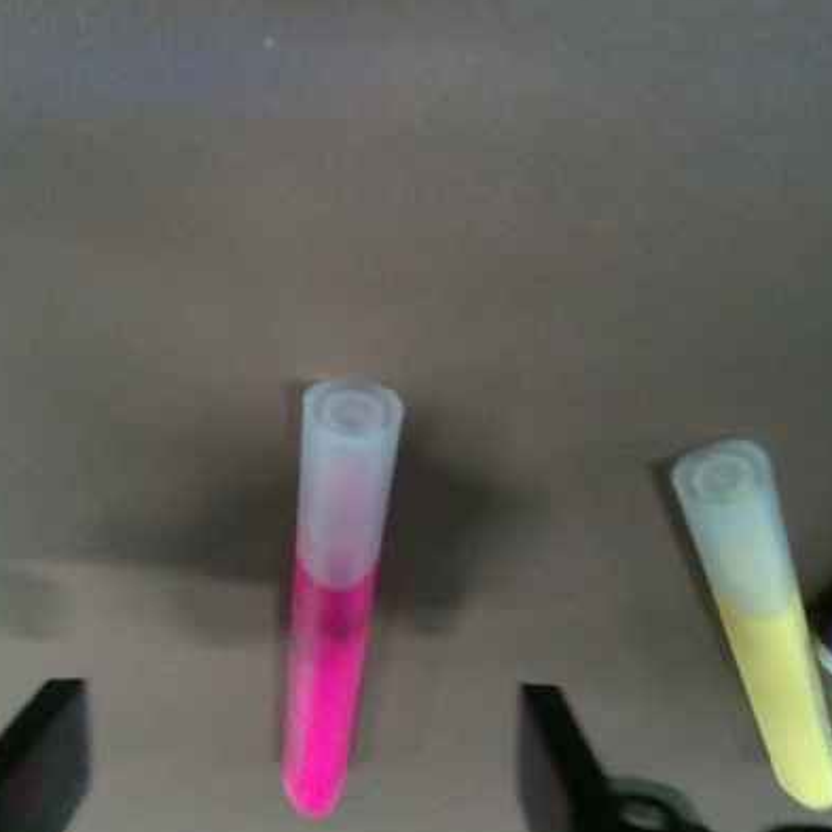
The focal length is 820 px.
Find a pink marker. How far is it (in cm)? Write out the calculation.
Location: (335, 595)
Endpoints: (292, 596), (374, 601)
Span in the image = √((374 − 292)² + (601 − 596)²) = 82 px
Actual span ≈ 1.6 cm
Depth = focal length × actual span / span in the image = 820 × 1.6 / 82 = 16.0 cm
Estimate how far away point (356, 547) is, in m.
0.143
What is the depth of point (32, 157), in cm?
10.6
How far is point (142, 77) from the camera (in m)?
0.100
